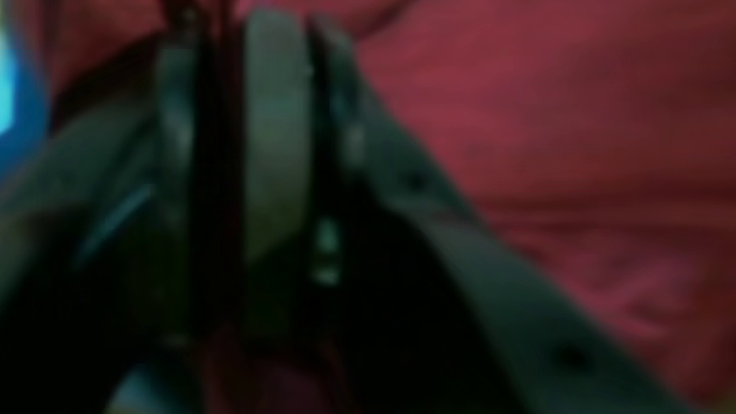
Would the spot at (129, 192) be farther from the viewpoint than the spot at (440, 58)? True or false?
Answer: False
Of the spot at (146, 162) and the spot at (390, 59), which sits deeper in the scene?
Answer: The spot at (390, 59)
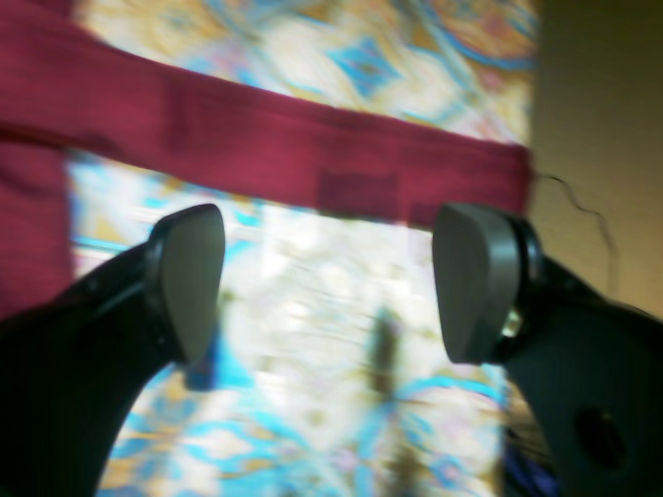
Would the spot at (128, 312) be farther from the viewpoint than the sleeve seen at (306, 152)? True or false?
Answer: False
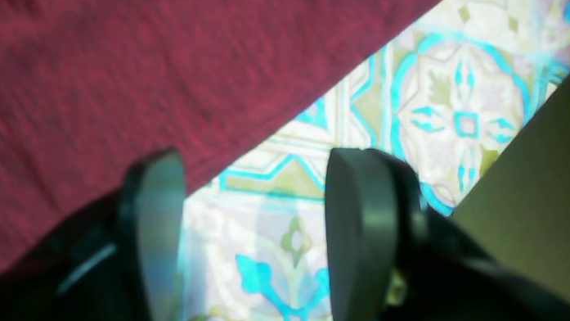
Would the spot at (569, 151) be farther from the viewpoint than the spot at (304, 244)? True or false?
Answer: True
